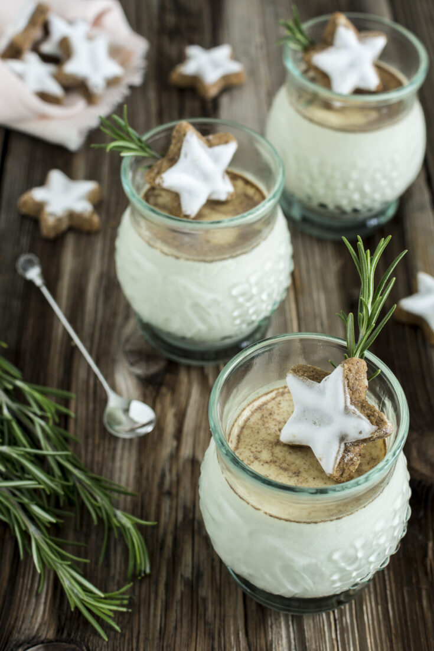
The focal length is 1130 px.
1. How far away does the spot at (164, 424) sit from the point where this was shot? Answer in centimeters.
52.2
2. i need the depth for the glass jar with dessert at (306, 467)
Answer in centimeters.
41.9
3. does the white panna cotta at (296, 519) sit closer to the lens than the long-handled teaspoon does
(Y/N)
Y
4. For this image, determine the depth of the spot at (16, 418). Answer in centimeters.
51.5
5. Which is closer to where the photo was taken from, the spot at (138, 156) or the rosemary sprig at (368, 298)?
rosemary sprig at (368, 298)
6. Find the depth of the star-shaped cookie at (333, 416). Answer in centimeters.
40.3
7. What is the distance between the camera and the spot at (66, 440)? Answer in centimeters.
51.6
